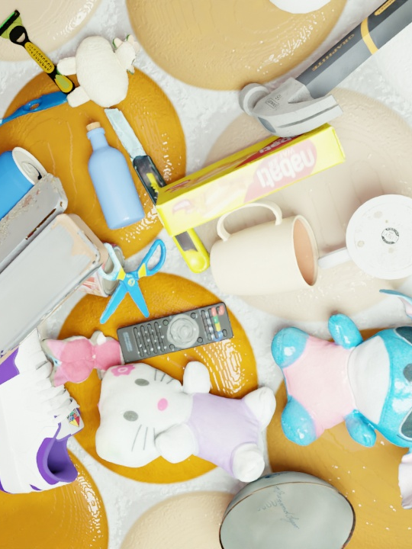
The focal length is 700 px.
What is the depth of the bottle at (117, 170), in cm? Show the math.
Endpoints: (92, 122), (127, 226)
True size ≈ 13.5 cm
Size in pixels = √((127 - 92)² + (226 - 122)²) = 110 px
Distance from the camera = focal length × true size / size in pixels = 700 × 13.5 / 110 = 85.9 cm
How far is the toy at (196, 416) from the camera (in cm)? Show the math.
Endpoints: (97, 404), (267, 426)
True size ≈ 20.1 cm
Size in pixels = √((267 - 97)² + (426 - 404)²) = 171 px
Distance from the camera = focal length × true size / size in pixels = 700 × 20.1 / 171 = 82.3 cm
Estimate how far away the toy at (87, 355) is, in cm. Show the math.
Endpoints: (48, 357), (120, 345)
True size ≈ 9.2 cm
Size in pixels = √((120 - 48)² + (357 - 345)²) = 73 px
Distance from the camera = focal length × true size / size in pixels = 700 × 9.2 / 73 = 88.2 cm
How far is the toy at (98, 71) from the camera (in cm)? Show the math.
Endpoints: (56, 68), (134, 68)
True size ≈ 9.5 cm
Size in pixels = 134 - 56 = 78 px
Distance from the camera = focal length × true size / size in pixels = 700 × 9.5 / 78 = 85.3 cm
